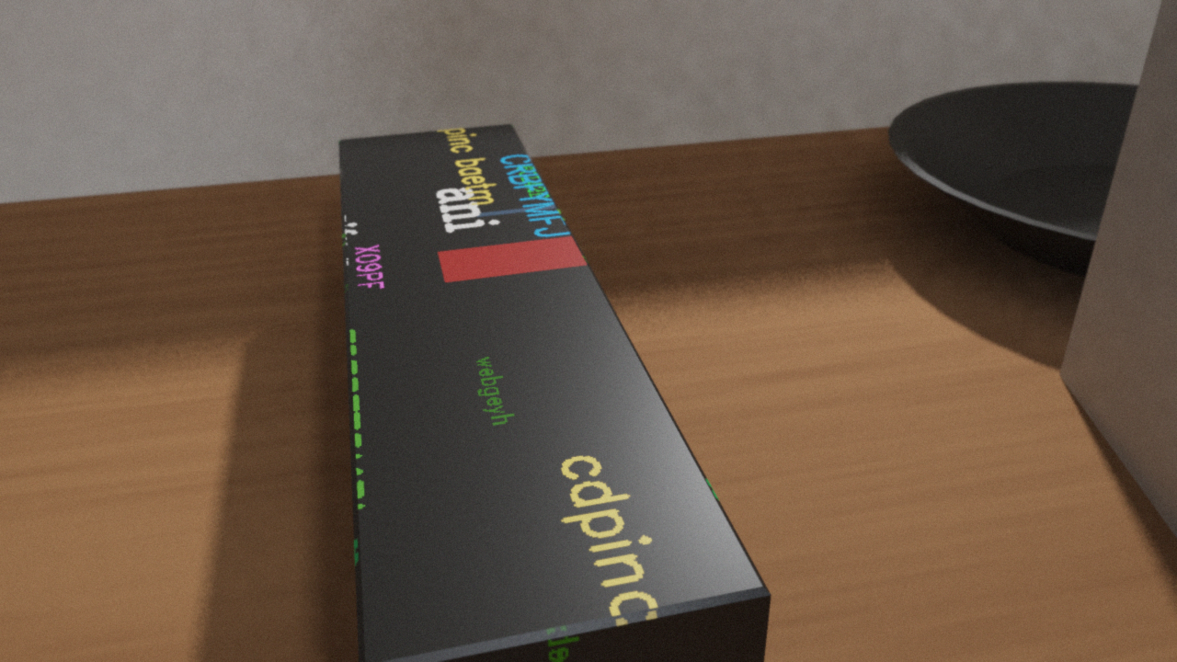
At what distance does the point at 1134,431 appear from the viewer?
0.612 ft

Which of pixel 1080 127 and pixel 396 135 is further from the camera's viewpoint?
pixel 1080 127

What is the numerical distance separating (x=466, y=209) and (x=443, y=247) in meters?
0.02

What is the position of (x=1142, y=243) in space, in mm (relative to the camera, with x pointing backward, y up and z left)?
(-184, 17, -107)

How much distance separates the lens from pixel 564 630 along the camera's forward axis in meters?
0.11

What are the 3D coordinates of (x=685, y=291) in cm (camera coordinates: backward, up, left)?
(-25.8, 1.1, -2.6)

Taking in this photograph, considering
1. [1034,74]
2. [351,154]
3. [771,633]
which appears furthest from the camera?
[1034,74]

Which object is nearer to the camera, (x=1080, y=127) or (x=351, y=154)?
(x=351, y=154)

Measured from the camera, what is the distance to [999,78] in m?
0.44

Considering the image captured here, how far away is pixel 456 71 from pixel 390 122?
35 millimetres

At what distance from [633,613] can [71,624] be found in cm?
10.6

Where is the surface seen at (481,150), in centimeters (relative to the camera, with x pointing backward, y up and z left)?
(-24.4, 4.6, 2.7)

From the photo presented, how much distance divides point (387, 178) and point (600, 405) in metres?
0.11

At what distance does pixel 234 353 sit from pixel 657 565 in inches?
6.09

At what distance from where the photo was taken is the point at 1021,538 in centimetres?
17.3

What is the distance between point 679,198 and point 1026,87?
135 mm

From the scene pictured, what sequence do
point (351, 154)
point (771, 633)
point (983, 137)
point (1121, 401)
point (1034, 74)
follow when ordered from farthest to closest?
point (1034, 74), point (983, 137), point (351, 154), point (1121, 401), point (771, 633)

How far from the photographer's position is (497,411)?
5.63 inches

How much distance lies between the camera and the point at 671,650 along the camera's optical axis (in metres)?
0.11

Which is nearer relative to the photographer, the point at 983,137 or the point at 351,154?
the point at 351,154

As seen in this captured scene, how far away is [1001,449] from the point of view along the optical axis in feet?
0.64

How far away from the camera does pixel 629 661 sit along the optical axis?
111 millimetres

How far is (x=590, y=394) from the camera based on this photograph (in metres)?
0.15
